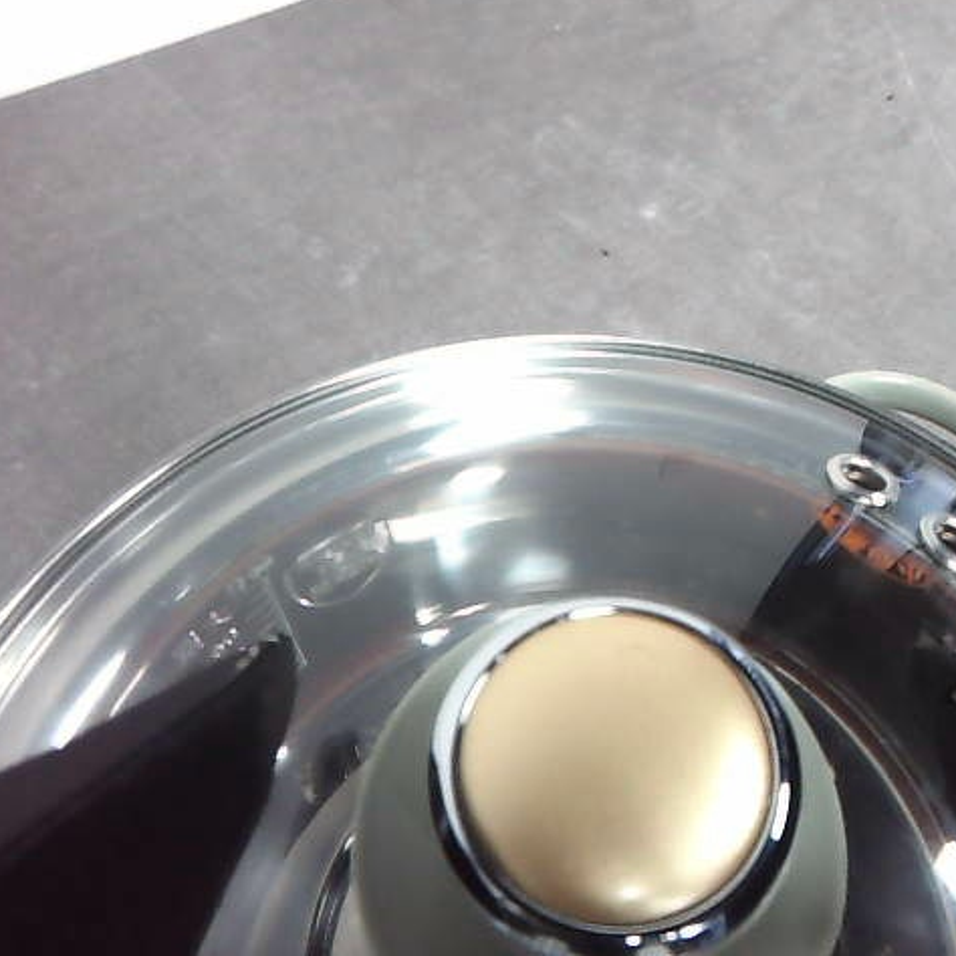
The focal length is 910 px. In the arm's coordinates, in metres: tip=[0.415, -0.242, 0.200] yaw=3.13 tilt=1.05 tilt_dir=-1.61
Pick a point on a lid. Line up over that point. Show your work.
Lid: at (432, 497)
Where the gripper would land: (605, 658)
Error right in the picture ≈ -0.039 m
Error up in the picture ≈ 0.070 m
Picture right, in the arm's axes = (cos(yaw), sin(yaw)) = (cos(3.13), sin(3.13)) = (-1.000, 0.012)
Picture up, in the arm's axes = (-sin(yaw), cos(yaw)) = (-0.012, -1.000)
Move = error right · picture right + error up · picture up = -0.039 · (-1.000, 0.012) + 0.070 · (-0.012, -1.000) = (0.038, -0.070) m
Goal = tip + move = (0.415, -0.242) + (0.038, -0.070) = (0.453, -0.312) m
Distance to move = √(0.038² + (-0.070)²) = 0.080 m
Already lined up (within 0.02 m)? 0.080 ≥ 0.02, so no
